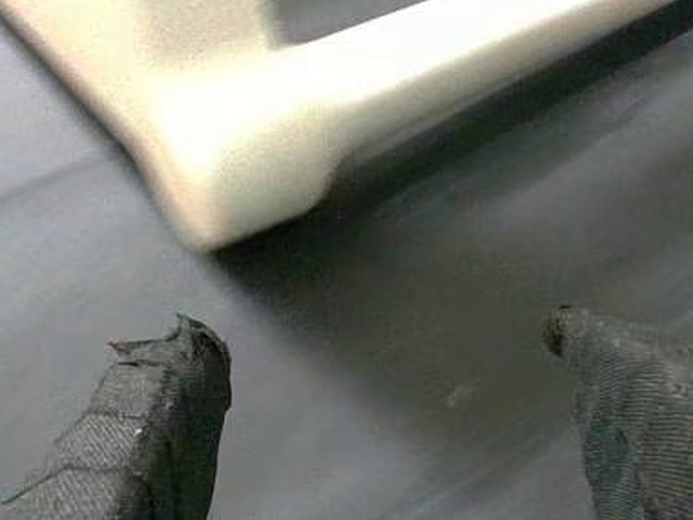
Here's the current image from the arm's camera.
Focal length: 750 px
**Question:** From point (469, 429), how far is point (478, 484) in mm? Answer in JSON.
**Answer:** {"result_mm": 14}

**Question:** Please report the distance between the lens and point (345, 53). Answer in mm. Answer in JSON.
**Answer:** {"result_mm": 220}

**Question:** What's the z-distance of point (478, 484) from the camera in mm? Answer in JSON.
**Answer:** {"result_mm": 162}

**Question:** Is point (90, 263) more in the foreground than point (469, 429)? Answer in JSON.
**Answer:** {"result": false}

